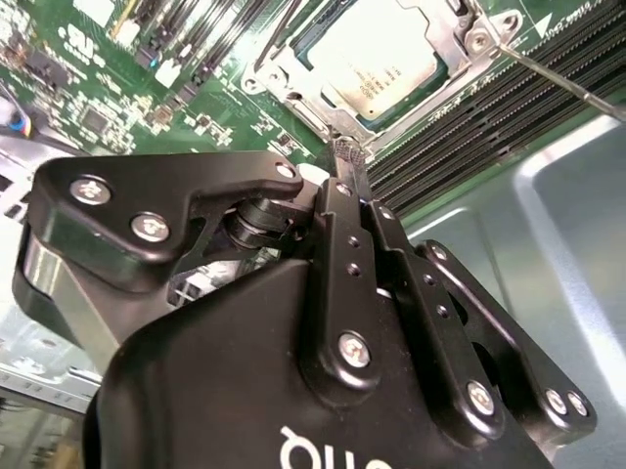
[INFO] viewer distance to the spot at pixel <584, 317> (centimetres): 13.8
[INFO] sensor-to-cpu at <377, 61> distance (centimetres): 16.1
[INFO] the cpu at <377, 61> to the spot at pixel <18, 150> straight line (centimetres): 22.1
